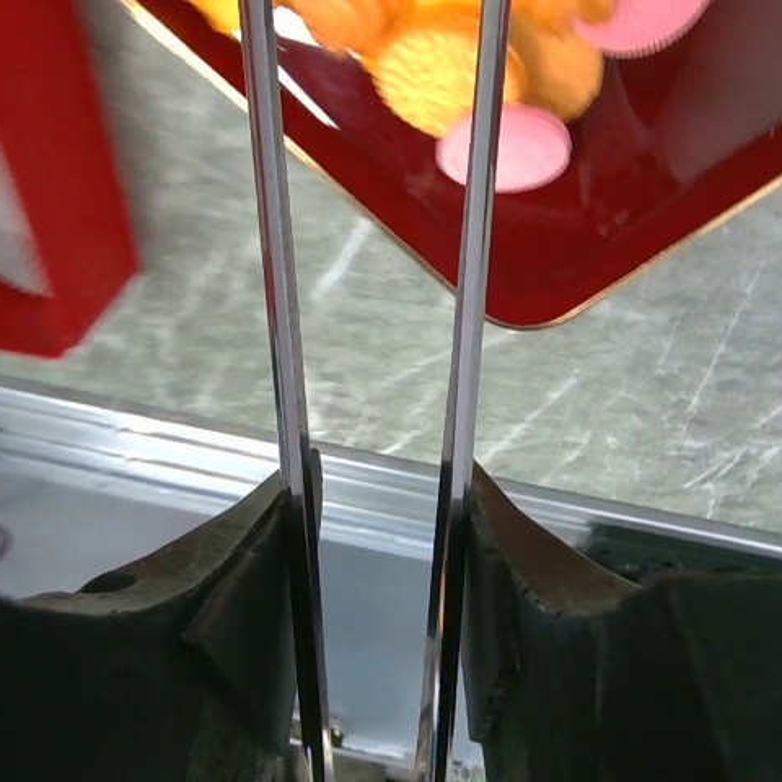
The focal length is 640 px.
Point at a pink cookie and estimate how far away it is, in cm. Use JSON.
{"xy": [642, 28], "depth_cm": 18.4}
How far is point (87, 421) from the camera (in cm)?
40.5
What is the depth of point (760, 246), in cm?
25.4
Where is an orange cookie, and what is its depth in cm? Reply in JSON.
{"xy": [562, 64], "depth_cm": 20.3}
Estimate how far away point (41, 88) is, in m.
0.219
